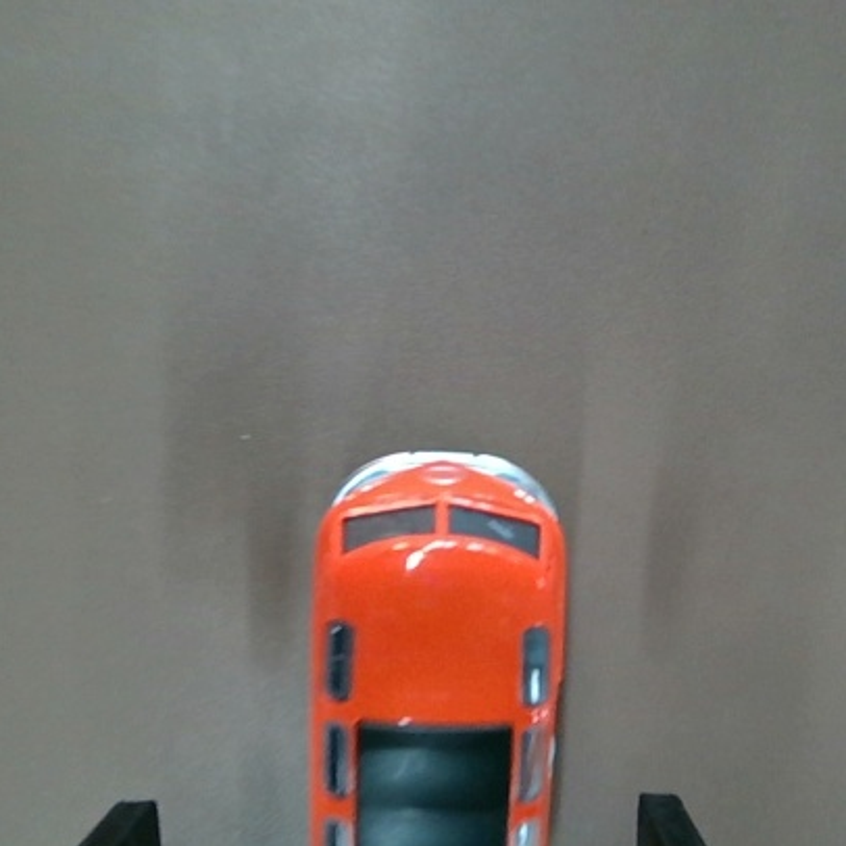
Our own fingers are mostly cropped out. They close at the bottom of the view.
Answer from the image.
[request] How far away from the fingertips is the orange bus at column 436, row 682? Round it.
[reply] 4 cm
